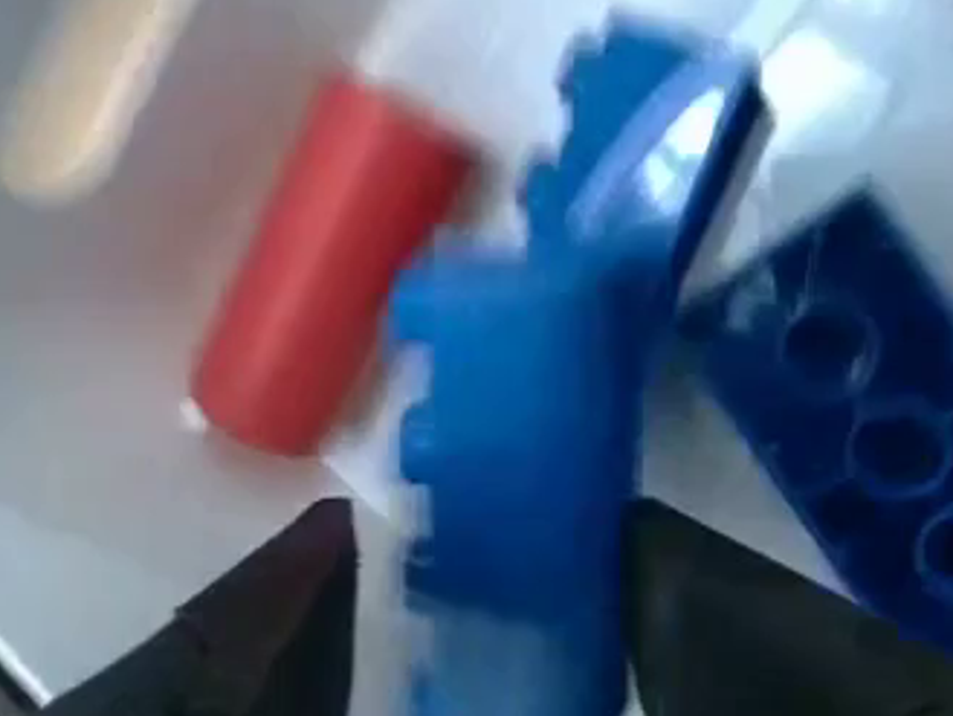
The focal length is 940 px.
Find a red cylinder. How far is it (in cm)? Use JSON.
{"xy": [317, 300], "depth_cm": 14.7}
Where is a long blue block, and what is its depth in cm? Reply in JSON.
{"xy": [534, 549], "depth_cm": 10.7}
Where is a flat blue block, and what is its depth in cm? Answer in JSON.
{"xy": [910, 436], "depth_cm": 11.5}
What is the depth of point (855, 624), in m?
0.072
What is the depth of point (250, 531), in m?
0.158
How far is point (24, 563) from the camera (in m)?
0.132
